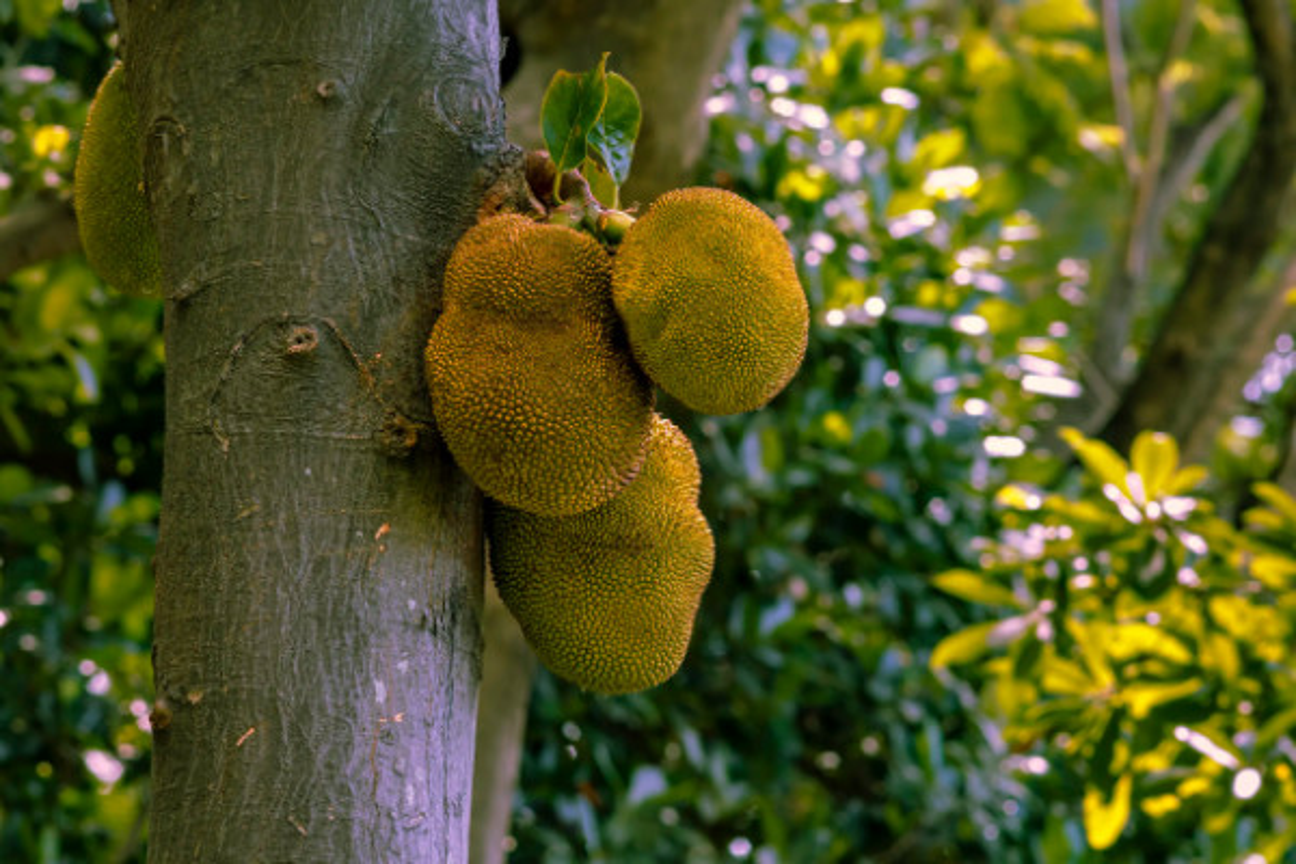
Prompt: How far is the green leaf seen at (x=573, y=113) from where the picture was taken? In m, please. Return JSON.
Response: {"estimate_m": 1.77}

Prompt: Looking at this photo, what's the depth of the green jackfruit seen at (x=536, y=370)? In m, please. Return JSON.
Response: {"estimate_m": 1.65}

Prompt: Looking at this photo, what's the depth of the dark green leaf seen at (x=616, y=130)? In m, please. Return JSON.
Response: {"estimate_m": 1.84}

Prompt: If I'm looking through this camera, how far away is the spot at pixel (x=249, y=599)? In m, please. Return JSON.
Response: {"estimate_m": 1.49}

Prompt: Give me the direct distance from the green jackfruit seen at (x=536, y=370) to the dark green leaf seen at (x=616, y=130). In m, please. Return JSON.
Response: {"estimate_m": 0.31}

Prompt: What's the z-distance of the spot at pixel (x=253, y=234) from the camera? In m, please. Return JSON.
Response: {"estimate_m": 1.56}

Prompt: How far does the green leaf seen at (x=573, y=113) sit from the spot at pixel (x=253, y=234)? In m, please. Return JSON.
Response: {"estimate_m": 0.36}

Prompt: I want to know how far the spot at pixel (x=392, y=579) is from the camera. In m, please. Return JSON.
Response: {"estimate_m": 1.51}

